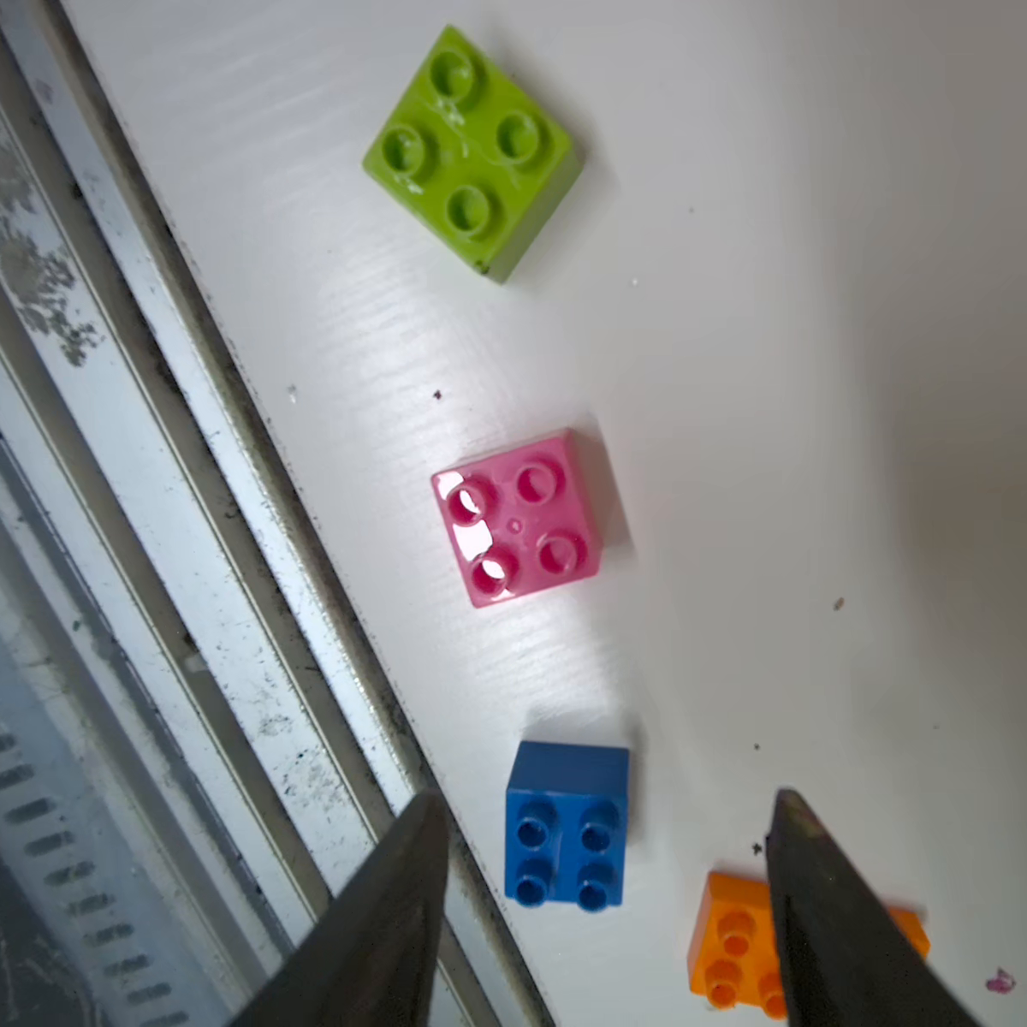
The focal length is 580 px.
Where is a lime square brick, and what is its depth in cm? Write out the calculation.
Pixel: (473, 158)
Endpoints: (417, 217), (526, 96)
Apparent span = √((526 − 417)² + (217 − 96)²) = 163 px
Physical span ≈ 3.3 cm
Distance = focal length × physical span / apparent span = 580 × 3.3 / 163 = 11.7 cm
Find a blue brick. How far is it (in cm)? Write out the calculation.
Pixel: (570, 782)
Endpoints: (506, 823), (626, 831)
Apparent span = √((626 − 506)² + (831 − 823)²) = 120 px
Physical span ≈ 3.1 cm
Distance = focal length × physical span / apparent span = 580 × 3.1 / 120 = 15.0 cm
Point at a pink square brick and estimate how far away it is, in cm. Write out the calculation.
Pixel: (513, 504)
Endpoints: (500, 454), (538, 591)
Apparent span = √((538 − 500)² + (591 − 454)²) = 142 px
Physical span ≈ 3.1 cm
Distance = focal length × physical span / apparent span = 580 × 3.1 / 142 = 12.7 cm
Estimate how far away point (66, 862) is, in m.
0.172
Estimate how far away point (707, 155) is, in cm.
13.7
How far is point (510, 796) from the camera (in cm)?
15.1
